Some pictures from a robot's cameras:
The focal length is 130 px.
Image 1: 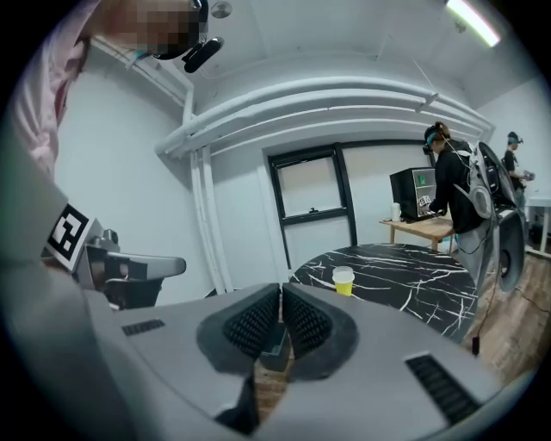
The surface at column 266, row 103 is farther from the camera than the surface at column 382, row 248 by 1 foot.
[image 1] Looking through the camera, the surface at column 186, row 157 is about 5 feet away.
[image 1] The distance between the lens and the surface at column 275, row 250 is 5 feet.
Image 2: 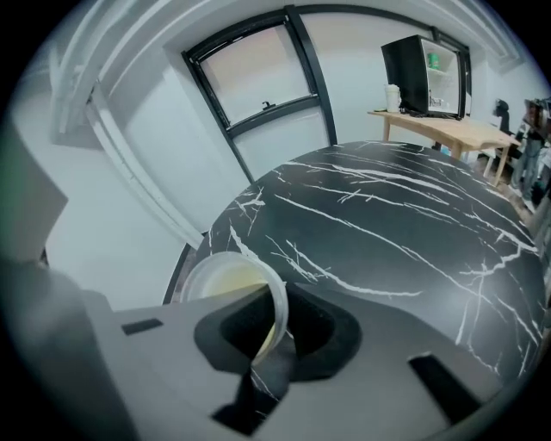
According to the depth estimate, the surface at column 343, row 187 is 1 foot from the camera.
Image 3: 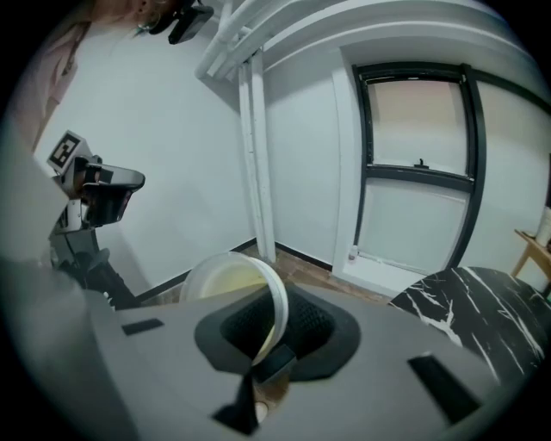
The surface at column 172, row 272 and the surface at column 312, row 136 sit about 6 feet from each other.
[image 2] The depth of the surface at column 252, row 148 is 4 feet.
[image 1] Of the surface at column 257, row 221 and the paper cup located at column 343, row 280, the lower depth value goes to the paper cup located at column 343, row 280.
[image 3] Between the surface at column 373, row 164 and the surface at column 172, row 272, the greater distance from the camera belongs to the surface at column 172, row 272.
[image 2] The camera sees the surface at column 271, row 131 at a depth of 3 feet.
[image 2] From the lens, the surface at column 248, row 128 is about 3 feet away.
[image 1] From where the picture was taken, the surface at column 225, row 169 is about 5 feet away.
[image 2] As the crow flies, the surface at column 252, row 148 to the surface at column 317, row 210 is 4 feet.
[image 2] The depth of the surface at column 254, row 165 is 4 feet.
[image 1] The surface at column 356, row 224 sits 5 feet from the camera.
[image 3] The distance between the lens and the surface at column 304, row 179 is 3 feet.
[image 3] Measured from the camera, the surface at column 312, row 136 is 3 feet away.
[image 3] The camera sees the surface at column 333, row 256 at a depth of 3 feet.
